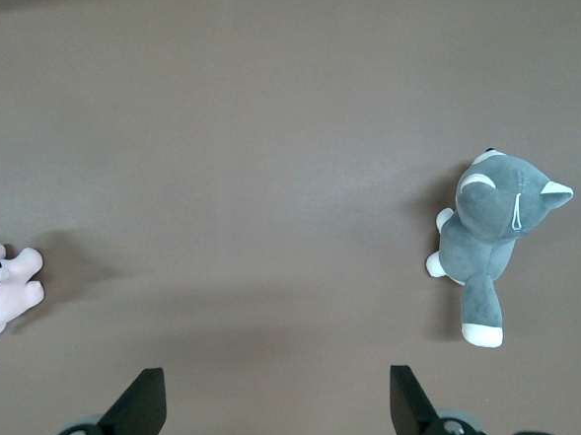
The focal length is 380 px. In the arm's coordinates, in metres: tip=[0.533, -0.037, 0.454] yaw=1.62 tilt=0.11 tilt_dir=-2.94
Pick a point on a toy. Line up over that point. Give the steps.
Toy: at (505, 195)
Spot straight below the gripper: (299, 269)
Error right in the picture ~ 0.262 m
Error up in the picture ~ 0.103 m
Picture right, in the arm's axes = (cos(yaw), sin(yaw)) = (cos(1.62), sin(1.62)) = (-0.049, 0.999)
Picture up, in the arm's axes = (-sin(yaw), cos(yaw)) = (-0.999, -0.049)
Move = error right * picture right + error up * picture up = 0.262 * (-0.049, 0.999) + 0.103 * (-0.999, -0.049) = (-0.116, 0.257) m
Target = tip + move = (0.533, -0.037) + (-0.116, 0.257) = (0.417, 0.220) m
Distance to move = sqrt((-0.116)**2 + 0.257**2) = 0.282 m
Lined up already (within 0.02 m)? 0.282 >= 0.02, so no
